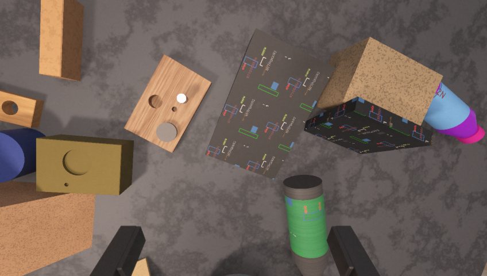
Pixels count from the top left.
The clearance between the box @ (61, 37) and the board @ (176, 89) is 7.3 centimetres.
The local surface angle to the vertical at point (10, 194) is 0 deg.
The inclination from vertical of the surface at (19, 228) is 38 deg.
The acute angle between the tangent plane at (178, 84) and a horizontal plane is 0 deg.
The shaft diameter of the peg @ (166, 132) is 2.4 centimetres.
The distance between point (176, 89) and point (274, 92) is 12.3 centimetres.
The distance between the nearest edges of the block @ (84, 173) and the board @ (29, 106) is 2.5 centimetres.
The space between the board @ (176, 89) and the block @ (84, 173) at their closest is 1.2 centimetres.
